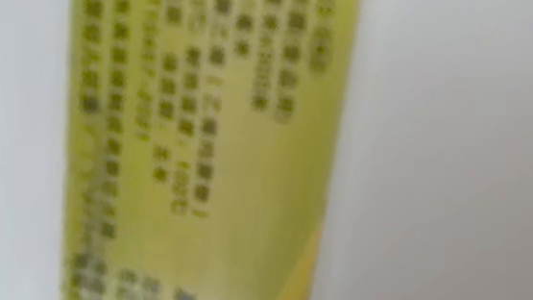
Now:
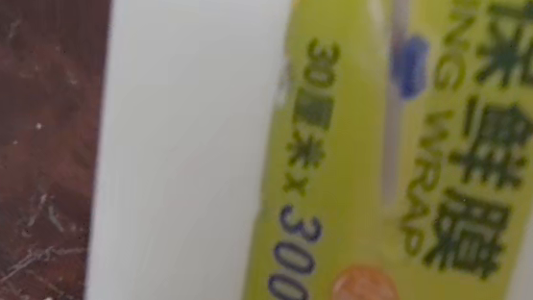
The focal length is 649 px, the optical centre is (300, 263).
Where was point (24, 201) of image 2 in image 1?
hidden
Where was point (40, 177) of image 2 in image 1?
out of view
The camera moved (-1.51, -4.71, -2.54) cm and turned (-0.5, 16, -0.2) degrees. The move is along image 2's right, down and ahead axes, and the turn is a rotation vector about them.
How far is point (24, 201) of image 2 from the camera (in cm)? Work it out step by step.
Same point in image 1: hidden, so can't triangulate
Estimated depth ≈ 19.0 cm
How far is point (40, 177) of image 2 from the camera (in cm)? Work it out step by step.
Same point in image 1: out of view, so can't triangulate
Estimated depth ≈ 18.7 cm
